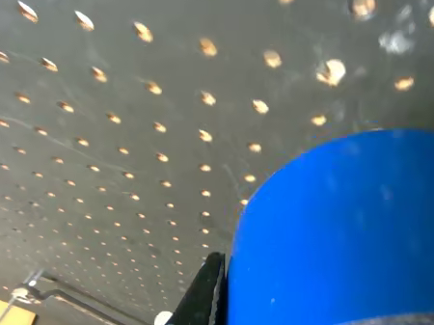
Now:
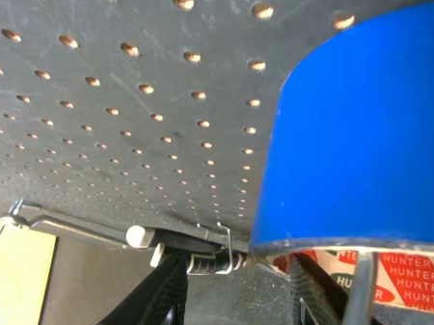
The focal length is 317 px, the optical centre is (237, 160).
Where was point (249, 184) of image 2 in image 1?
hidden
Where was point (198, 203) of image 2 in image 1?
hidden
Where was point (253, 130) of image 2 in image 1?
hidden
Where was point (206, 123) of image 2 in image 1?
hidden
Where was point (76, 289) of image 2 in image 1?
out of view
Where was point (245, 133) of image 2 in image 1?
hidden
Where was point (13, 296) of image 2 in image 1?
out of view
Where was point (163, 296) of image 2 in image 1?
on the gripper
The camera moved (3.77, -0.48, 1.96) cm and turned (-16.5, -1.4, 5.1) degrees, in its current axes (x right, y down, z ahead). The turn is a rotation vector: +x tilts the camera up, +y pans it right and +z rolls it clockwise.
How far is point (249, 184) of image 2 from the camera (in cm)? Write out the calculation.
In image 1: hidden, so can't triangulate
Estimated depth ≈ 18.3 cm
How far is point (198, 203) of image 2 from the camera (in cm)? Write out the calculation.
In image 1: hidden, so can't triangulate
Estimated depth ≈ 23.9 cm
